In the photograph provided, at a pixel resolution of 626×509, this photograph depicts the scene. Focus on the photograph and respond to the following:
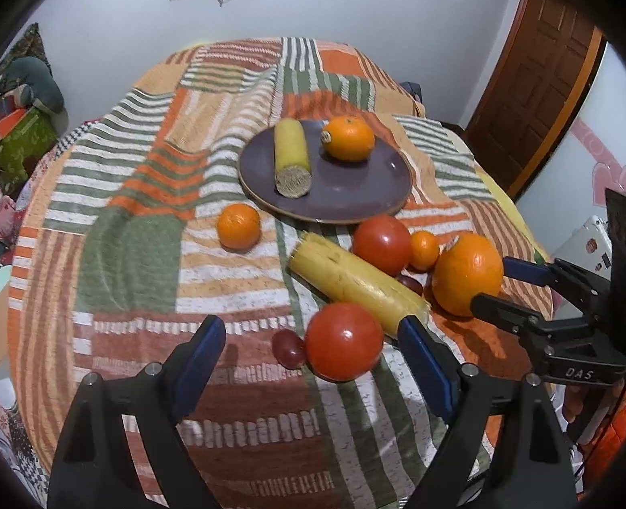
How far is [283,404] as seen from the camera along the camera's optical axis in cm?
12.4

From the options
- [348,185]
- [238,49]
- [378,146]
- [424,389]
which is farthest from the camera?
[238,49]

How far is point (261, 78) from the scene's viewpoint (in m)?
0.38

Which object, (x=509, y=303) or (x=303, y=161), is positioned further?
(x=303, y=161)

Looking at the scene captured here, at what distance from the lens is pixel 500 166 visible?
1503mm

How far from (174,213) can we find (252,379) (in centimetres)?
16.5

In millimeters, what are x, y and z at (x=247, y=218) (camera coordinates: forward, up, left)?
(184, 27, 50)

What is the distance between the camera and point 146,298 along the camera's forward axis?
0.494 feet

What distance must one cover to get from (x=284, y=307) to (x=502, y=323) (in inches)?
5.71

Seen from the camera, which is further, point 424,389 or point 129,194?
point 129,194

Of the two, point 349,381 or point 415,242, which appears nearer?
point 349,381

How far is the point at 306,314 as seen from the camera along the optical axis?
0.16m

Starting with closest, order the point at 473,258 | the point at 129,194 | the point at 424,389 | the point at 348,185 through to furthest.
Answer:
1. the point at 424,389
2. the point at 473,258
3. the point at 129,194
4. the point at 348,185

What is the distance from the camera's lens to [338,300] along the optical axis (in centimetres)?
16.0

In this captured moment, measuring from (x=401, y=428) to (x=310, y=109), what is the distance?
410mm

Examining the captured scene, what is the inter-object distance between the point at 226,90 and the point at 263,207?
0.32 metres

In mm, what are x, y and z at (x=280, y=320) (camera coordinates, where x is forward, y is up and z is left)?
(160, -44, 21)

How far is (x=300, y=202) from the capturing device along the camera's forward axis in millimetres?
232

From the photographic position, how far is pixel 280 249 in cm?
19.8

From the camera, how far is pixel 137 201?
0.633ft

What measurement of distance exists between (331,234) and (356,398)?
0.14 meters

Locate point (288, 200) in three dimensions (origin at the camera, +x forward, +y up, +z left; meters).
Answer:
(0.229, 0.051, 0.023)

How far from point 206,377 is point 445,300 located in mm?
163
